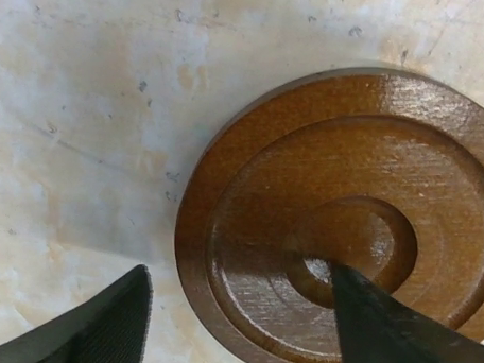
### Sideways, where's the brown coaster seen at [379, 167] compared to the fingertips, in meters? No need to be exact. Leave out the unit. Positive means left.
-0.04

